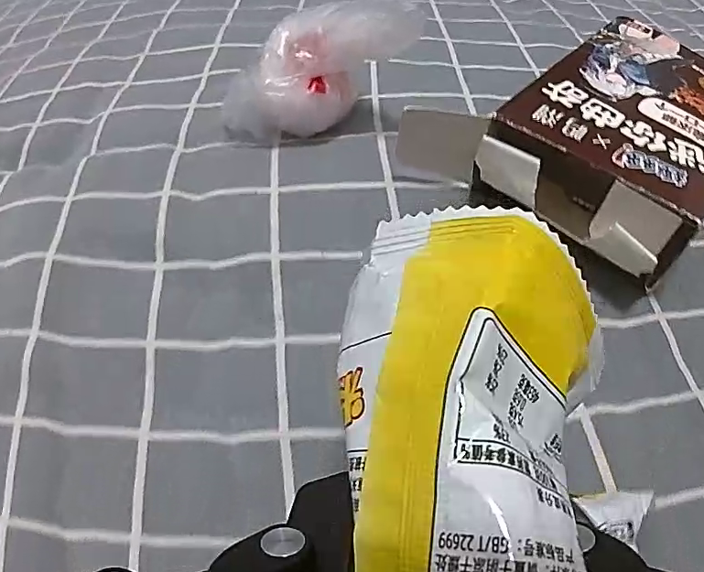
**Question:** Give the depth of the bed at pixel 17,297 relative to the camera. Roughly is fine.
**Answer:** 20cm.

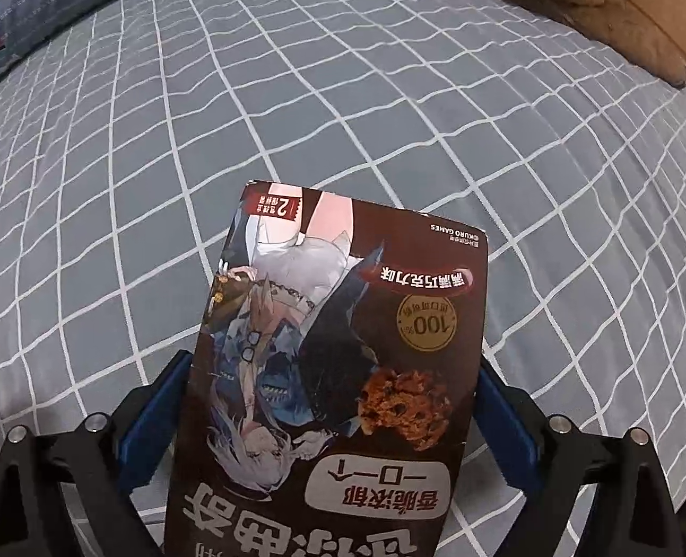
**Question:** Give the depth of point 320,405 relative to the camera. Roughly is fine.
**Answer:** 9cm.

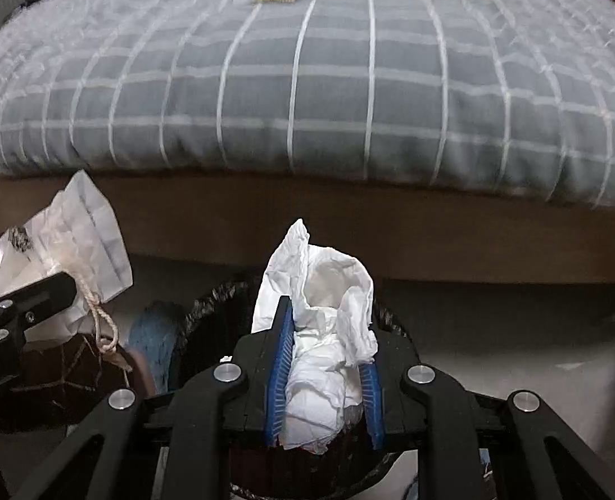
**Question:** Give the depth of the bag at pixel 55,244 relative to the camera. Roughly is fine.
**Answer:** 15cm.

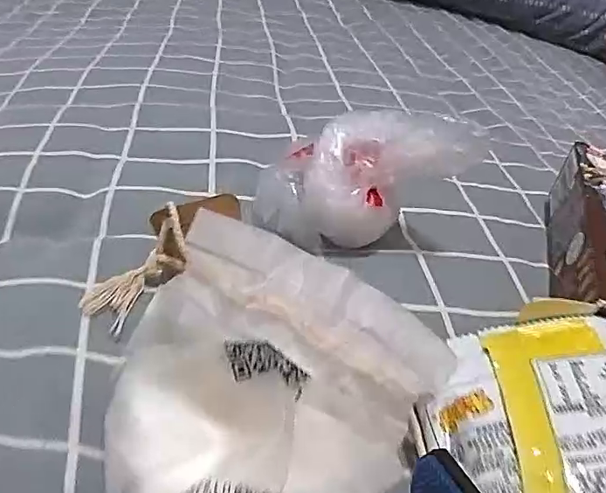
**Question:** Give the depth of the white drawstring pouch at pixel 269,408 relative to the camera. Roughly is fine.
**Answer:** 14cm.

